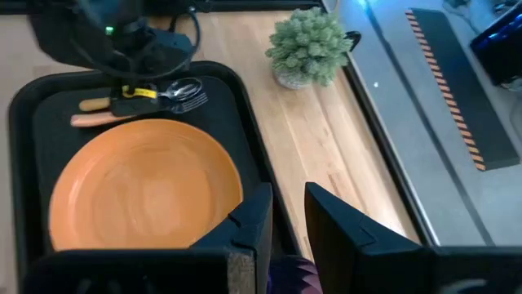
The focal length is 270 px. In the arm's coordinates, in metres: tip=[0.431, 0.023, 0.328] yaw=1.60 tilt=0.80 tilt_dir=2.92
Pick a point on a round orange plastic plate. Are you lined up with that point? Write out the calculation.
Round orange plastic plate: at (148, 191)
Spot straight below the gripper: (219, 242)
Gap right in the picture: about -0.112 m
Gap up in the picture: about 0.070 m
Picture right, in the arm's axes = (cos(yaw), sin(yaw)) = (cos(1.60), sin(1.60)) = (-0.029, 1.000)
Picture up, in the arm's axes = (-sin(yaw), cos(yaw)) = (-1.000, -0.029)
Move = gap right * picture right + gap up * picture up = -0.112 * (-0.029, 1.000) + 0.070 * (-1.000, -0.029) = (-0.067, -0.114) m
Goal = tip + move = (0.431, 0.023) + (-0.067, -0.114) = (0.364, -0.091) m
Distance to move = sqrt((-0.067)^2 + (-0.114)^2) = 0.132 m
Lined up (within 0.02 m)? 0.132 >= 0.02, so no
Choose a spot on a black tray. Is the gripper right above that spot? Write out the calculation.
Black tray: at (46, 140)
Spot straight below the gripper: (219, 242)
Gap right in the picture: about -0.266 m
Gap up in the picture: about 0.137 m
Picture right, in the arm's axes = (cos(yaw), sin(yaw)) = (cos(1.60), sin(1.60)) = (-0.029, 1.000)
Picture up, in the arm's axes = (-sin(yaw), cos(yaw)) = (-1.000, -0.029)
Move = gap right * picture right + gap up * picture up = -0.266 * (-0.029, 1.000) + 0.137 * (-1.000, -0.029) = (-0.129, -0.270) m
Goal = tip + move = (0.431, 0.023) + (-0.129, -0.270) = (0.302, -0.247) m
Distance to move = sqrt((-0.129)^2 + (-0.270)^2) = 0.299 m
Lined up (within 0.02 m)? 0.299 >= 0.02, so no
